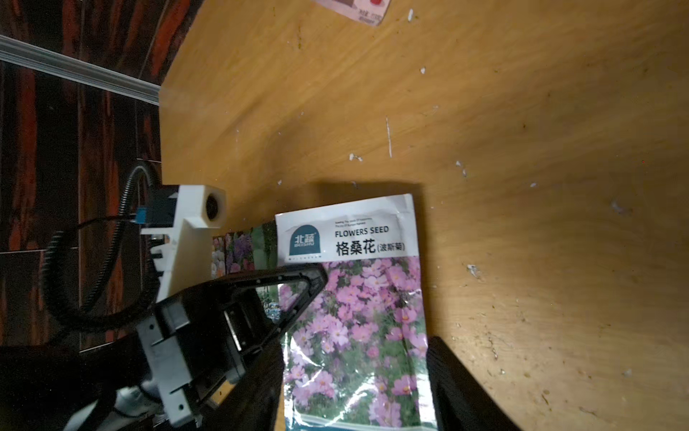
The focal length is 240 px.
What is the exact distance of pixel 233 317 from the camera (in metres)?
0.163

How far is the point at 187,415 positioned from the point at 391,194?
184mm

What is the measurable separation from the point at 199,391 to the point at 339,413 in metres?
0.098

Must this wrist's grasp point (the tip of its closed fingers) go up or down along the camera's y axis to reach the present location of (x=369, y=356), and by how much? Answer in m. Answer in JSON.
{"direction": "down", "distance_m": 0.045}

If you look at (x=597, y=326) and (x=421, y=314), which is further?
(x=421, y=314)

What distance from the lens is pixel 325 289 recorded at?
188 millimetres

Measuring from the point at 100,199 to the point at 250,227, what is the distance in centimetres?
58.1

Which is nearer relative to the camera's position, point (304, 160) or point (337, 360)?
point (337, 360)

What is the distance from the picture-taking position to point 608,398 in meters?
0.120

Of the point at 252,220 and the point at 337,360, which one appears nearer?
the point at 337,360

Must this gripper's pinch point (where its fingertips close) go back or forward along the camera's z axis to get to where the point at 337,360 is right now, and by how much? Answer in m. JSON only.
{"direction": "forward", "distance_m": 0.087}

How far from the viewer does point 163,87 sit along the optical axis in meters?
0.663

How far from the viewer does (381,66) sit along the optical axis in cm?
20.7

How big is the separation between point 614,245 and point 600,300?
2.7cm

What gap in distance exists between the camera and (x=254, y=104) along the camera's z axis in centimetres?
34.5

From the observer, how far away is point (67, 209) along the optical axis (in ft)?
1.916

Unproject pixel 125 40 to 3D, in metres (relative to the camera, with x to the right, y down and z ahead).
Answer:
(-0.534, -0.386, 0.576)

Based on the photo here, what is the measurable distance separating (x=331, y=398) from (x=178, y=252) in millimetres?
148

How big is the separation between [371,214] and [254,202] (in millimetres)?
218

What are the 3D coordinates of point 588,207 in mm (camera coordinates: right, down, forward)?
(124, -3, 125)

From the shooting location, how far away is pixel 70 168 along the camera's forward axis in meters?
0.599

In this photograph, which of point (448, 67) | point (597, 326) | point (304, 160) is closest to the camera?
point (597, 326)

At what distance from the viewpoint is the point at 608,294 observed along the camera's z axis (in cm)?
12.0

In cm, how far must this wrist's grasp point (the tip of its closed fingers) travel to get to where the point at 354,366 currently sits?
9.7

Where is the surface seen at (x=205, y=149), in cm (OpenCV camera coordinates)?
(-27.6, -11.5, 46.3)

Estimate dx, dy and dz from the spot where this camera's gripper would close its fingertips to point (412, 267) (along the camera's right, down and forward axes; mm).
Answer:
(46, -14, 79)

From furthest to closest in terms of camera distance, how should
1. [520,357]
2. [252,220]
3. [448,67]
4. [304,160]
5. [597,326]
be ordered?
[252,220] → [304,160] → [448,67] → [520,357] → [597,326]
